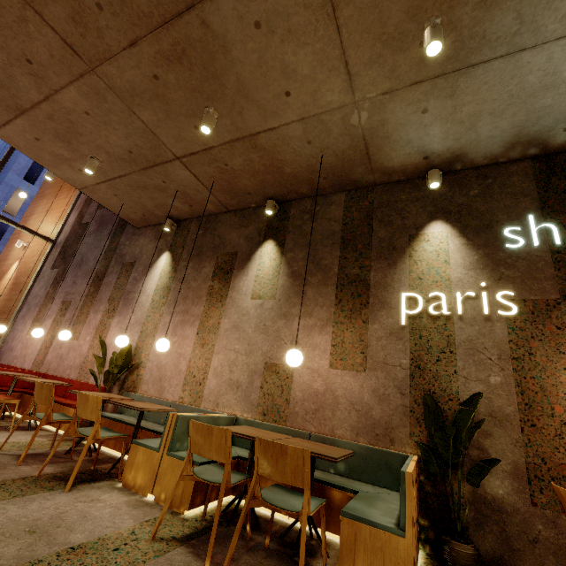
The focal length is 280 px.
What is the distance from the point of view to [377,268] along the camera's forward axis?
4.11m

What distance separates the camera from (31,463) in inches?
129

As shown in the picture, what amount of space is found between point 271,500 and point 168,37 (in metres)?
4.59

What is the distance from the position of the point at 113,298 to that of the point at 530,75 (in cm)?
789

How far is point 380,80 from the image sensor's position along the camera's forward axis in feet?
10.5

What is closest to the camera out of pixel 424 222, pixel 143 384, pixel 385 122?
pixel 385 122

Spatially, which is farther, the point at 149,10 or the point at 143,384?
the point at 143,384

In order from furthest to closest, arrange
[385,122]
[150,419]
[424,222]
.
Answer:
[150,419], [424,222], [385,122]

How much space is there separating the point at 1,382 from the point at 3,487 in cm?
456

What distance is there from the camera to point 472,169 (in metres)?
4.08

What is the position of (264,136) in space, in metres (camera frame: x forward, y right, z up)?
(4.14, -0.27, 2.14)

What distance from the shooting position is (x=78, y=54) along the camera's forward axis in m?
3.45

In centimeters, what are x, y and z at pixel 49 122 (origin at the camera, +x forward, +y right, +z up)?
(452, -372, 257)

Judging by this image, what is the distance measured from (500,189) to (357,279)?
2.21 meters

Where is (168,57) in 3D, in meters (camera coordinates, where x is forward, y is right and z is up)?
(3.32, -1.34, 2.65)

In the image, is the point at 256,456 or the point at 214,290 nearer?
the point at 256,456

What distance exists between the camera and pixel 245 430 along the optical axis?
3025mm

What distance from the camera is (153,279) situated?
624 centimetres

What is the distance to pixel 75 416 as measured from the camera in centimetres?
322

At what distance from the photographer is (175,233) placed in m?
6.57

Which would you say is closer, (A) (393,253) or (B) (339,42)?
(B) (339,42)

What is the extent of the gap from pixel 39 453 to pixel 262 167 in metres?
5.10

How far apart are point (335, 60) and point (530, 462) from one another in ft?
14.8
